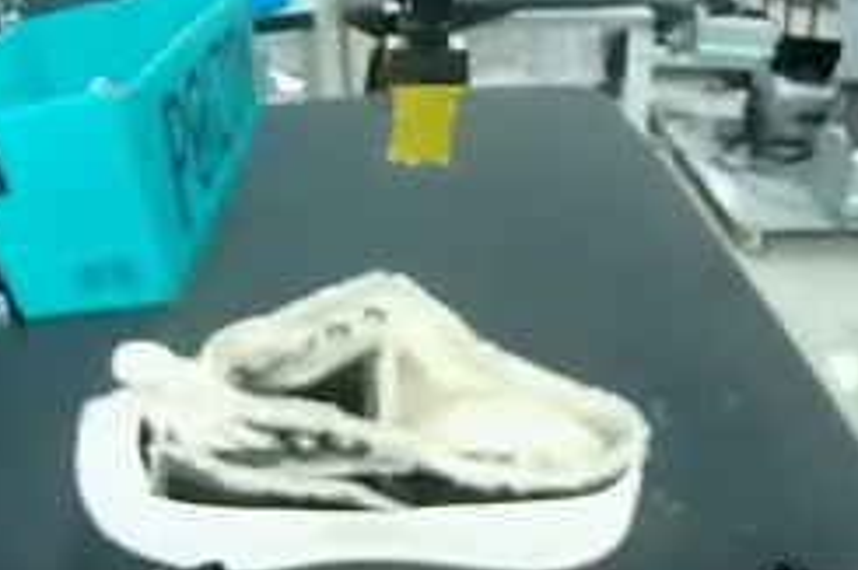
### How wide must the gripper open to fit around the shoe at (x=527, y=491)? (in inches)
4.9

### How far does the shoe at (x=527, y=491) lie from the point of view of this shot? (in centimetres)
29.1

